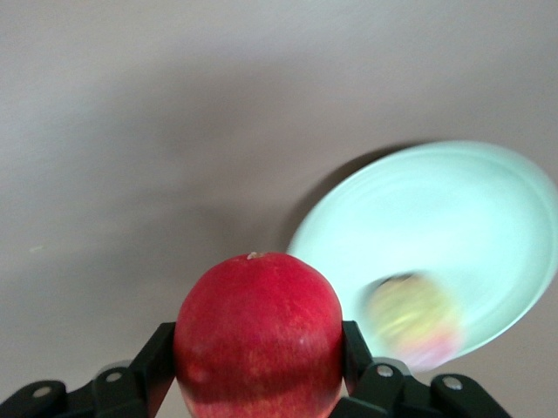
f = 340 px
[request] If I'm looking through this camera, how far away is the peach near (415, 326)? No need to be exact.
[reply] 268 mm
[request] If I'm looking through this camera, how far away is the green plate near (452, 219)? No need to be exact.
[reply] 287 mm
[request] If I'm looking through this camera, how far away is the red pomegranate near (258, 335)? No need to be exact.
[reply] 123 mm
[request] If I'm looking through this camera, how far away is the spot at (369, 295)? No need to be exact.
[reply] 317 mm
[request] If I'm looking through this camera, how far away is the spot at (133, 153)? No need to be exact.
[reply] 260 mm
